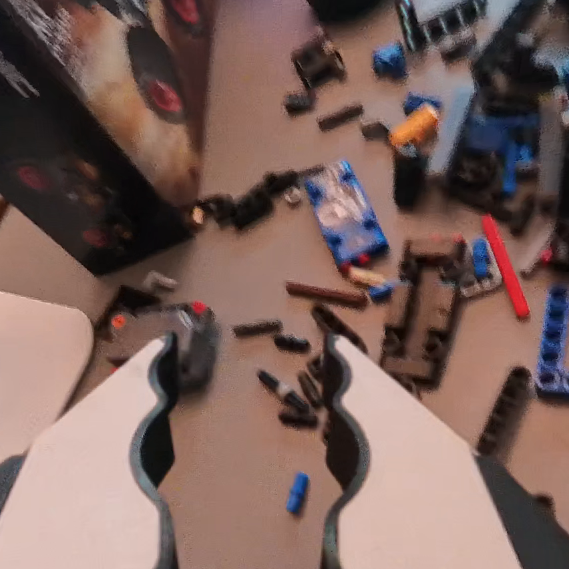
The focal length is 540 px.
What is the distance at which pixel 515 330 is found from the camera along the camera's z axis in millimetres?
204

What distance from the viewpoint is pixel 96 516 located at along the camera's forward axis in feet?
0.240

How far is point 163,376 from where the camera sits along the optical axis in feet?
0.381

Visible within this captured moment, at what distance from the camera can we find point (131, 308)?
29.3 centimetres

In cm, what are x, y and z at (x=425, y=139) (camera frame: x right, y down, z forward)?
(6.4, -6.2, 27.5)

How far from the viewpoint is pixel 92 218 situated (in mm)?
286

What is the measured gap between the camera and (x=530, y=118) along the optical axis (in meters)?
0.248

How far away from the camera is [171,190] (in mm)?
293

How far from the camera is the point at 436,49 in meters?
0.303

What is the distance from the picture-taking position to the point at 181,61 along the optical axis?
0.341 m

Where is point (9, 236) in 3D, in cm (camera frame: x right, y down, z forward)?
(-19.8, -2.9, 38.8)
